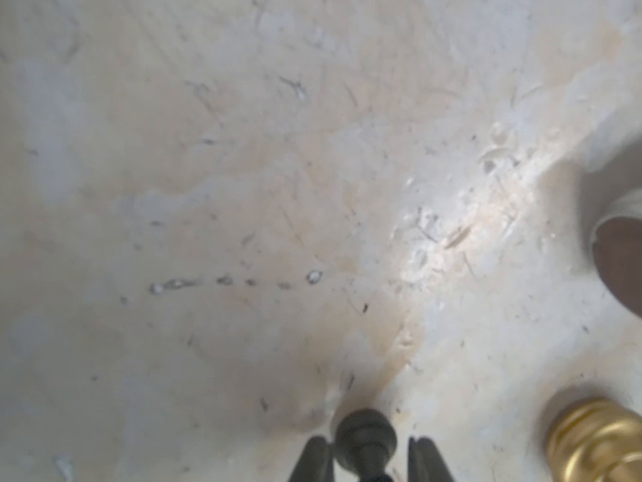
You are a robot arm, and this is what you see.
Say the depth of the black pawn at 364,469.
9.3 centimetres
Give the lateral move that would center the gripper on the black pawn at 364,469.
right: 0.2 centimetres
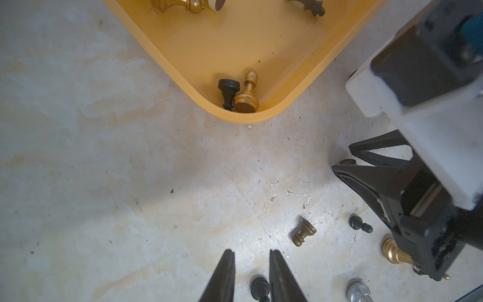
Say the depth of the gold pawn at 247,96.
15.3 centimetres
Give the lateral move that would center the gripper on the black pawn at 229,91.
left: 1.5 centimetres
